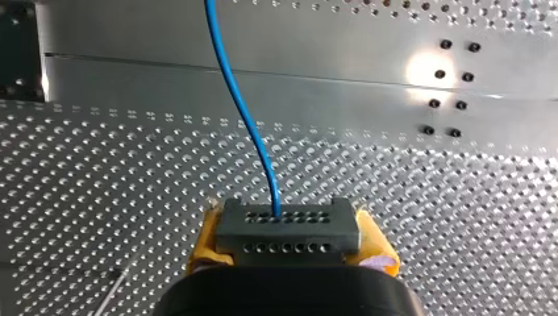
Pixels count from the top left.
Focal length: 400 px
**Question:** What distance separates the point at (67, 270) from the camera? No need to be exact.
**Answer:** It's 494 millimetres away.

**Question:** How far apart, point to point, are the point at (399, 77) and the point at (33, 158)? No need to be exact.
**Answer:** Approximately 415 millimetres.

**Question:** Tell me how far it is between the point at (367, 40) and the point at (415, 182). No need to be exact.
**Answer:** 170 millimetres or so.

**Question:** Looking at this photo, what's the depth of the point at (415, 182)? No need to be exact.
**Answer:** Its depth is about 460 millimetres.

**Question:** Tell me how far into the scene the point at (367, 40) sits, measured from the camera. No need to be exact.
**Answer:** Close to 411 millimetres.

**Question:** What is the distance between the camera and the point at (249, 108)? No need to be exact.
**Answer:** Somewhere near 432 millimetres.

